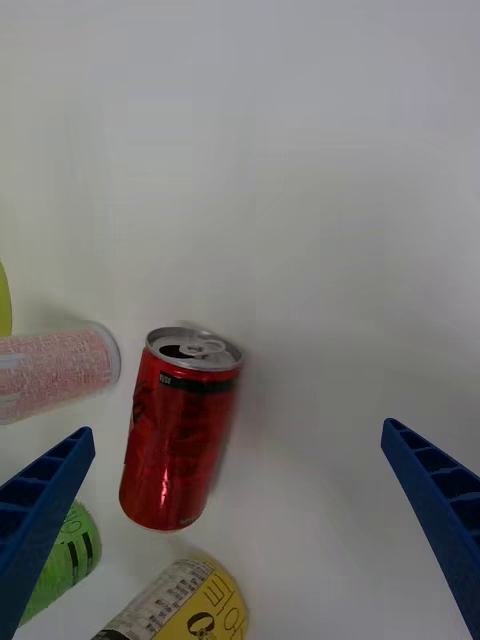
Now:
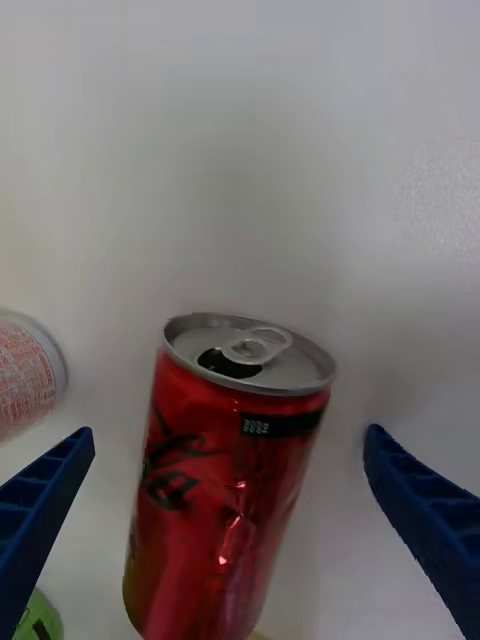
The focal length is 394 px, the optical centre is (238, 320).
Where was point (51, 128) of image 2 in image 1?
[128, 218]
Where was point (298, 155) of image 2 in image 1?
[250, 246]
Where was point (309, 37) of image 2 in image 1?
[258, 182]
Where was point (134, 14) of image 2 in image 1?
[174, 162]
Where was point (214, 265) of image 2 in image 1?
[204, 305]
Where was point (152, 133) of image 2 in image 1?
[178, 226]
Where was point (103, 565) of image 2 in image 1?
hidden
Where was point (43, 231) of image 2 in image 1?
[117, 276]
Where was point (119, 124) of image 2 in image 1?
[162, 219]
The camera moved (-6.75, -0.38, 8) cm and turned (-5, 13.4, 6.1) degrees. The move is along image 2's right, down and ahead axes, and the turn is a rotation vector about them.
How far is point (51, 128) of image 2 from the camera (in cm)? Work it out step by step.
In image 1: (128, 218)
Lens distortion: small
Without the rotation = (128, 218) rotated by (5, -13.4, -6.1) degrees = (1, 187)
Parallax in y = 187 - 128 = 59 px
Pixels from centre = 187 - 320 = -133 px
Depth = (focal length × move down - pixels from centre × move ahead) / parallax = (394 × (-0.38) - (-133) × 8) / 59 = (-149.72 - (-1064)) / 59 = 914.28 / 59 = 15.5 cm
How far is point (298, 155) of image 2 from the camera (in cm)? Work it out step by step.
In image 1: (250, 246)
Lens distortion: small
Without the rotation = (250, 246) rotated by (5, -13.4, -6.1) degrees = (146, 212)
Parallax in x = 146 - 298 = -152 px
Pixels from centre = 146 - 238 = -92 px
Depth = (focal length × move right - pixels from centre × move ahead) / parallax = (394 × (-6.75) - (-92) × 8) / (-152) = (-2659.5 - (-736)) / (-152) = -1923.5 / (-152) = 12.7 cm
